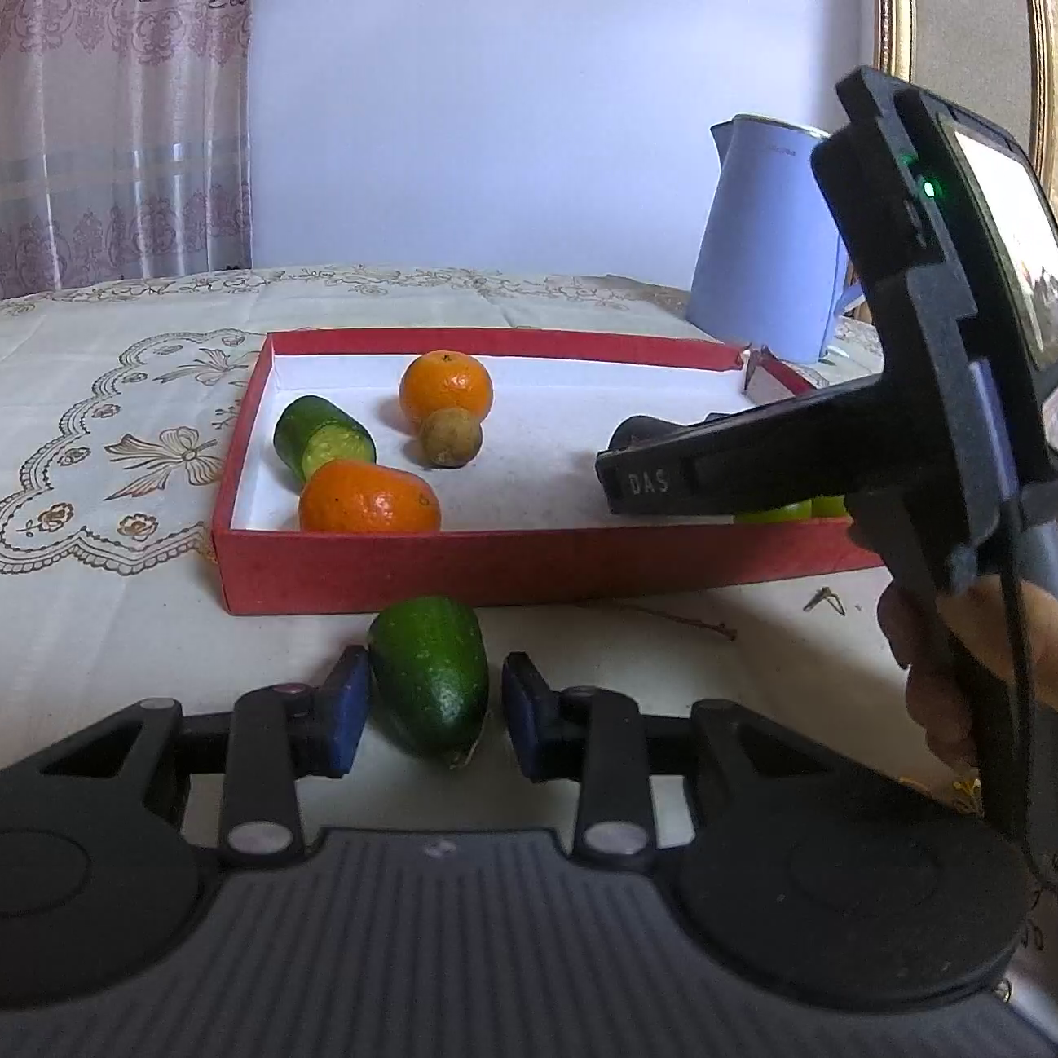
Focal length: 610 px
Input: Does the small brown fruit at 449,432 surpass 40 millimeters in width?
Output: no
